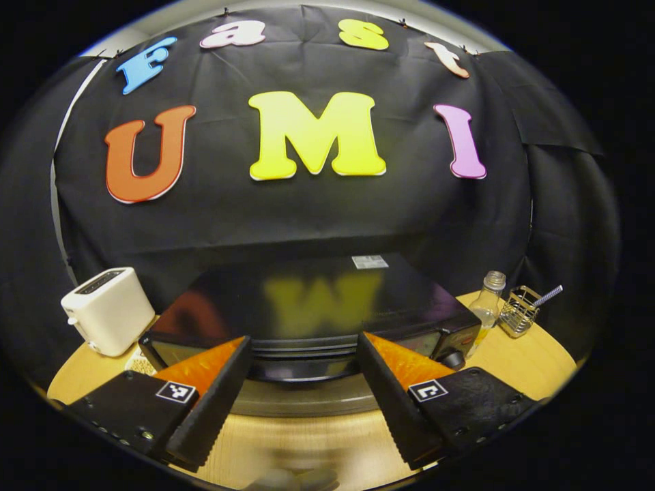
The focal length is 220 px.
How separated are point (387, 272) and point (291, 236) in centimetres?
26.8

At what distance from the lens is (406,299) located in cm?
19.6

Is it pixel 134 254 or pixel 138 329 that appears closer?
pixel 138 329

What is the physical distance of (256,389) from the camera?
0.138 meters

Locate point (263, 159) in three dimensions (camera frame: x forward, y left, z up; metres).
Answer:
(0.450, 0.144, 0.227)

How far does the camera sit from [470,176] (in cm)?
52.1

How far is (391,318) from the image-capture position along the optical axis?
0.551ft

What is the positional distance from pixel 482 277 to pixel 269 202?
0.731 m

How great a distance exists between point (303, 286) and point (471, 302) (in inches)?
18.54

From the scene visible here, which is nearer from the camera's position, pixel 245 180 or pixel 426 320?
pixel 426 320

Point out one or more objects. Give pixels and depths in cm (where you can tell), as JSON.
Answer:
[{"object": "wire holder", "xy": [520, 310]}, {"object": "white toaster", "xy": [107, 310]}, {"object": "blurred grey band", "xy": [301, 401]}, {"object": "black electric oven", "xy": [308, 300], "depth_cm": 20.3}, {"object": "round wooden table", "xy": [513, 361]}, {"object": "small glass bottle", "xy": [489, 303]}]

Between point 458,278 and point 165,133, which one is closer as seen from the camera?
point 165,133

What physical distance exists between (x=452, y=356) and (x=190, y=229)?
0.528 meters

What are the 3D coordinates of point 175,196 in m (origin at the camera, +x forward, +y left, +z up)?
(0.403, 0.346, 0.132)

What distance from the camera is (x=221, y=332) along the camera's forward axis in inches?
5.83

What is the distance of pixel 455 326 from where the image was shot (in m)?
0.149

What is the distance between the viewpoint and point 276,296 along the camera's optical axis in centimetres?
21.0

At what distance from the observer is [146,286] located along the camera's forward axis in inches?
15.76
